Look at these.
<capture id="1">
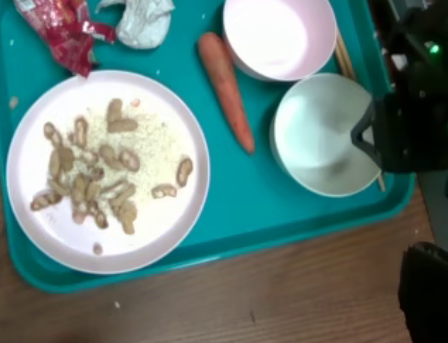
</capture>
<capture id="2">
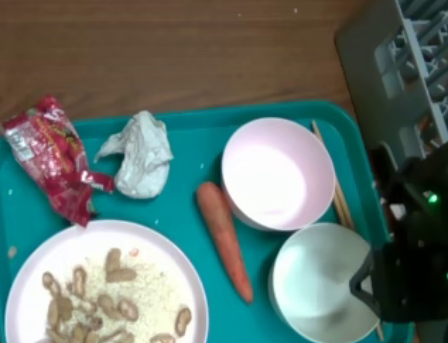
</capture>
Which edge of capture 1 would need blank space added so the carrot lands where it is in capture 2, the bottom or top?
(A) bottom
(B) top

(B) top

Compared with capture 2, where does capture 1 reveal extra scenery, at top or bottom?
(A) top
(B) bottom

(B) bottom

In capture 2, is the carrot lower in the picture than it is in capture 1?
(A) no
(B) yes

(B) yes

